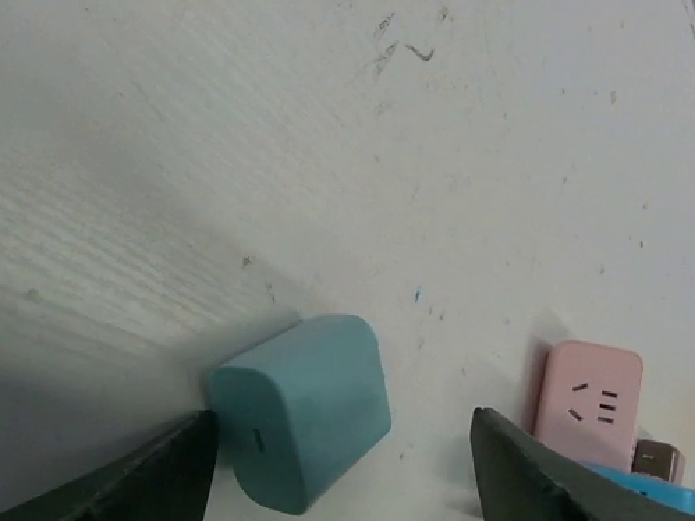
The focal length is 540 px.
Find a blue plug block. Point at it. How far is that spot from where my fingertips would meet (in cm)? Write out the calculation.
Where the fingertips would meet: at (345, 417), depth ≈ 14.8 cm
Blue plug block: at (300, 403), depth ≈ 13.8 cm
Forward = object depth − fingertip depth = 13.8 − 14.8 = -1.0 cm
Right of the fingertips ≈ -1.1 cm
Down from the fingertips ≈ -0.5 cm
Distance = √(forward² + right² + down²) = √((-1.0)² + (-1.1)² + (-0.5)²) = 1.6 cm
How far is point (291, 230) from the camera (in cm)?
16.6
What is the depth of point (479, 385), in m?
0.248
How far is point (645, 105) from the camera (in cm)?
36.6
